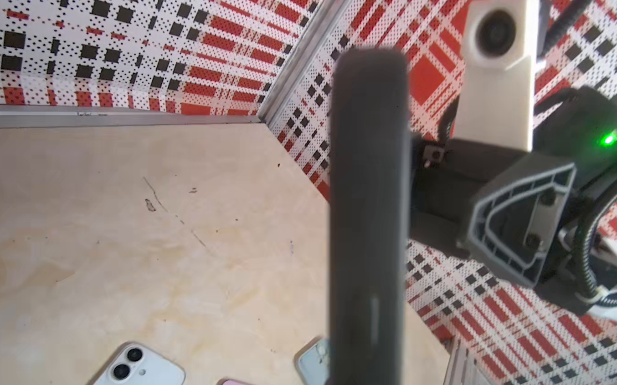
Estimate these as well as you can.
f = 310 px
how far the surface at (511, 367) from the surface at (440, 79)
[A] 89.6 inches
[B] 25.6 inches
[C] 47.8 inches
[B]
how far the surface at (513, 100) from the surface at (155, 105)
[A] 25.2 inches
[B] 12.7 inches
[A]
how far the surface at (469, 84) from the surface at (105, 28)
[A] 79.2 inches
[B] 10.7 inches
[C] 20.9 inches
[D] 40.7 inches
[C]
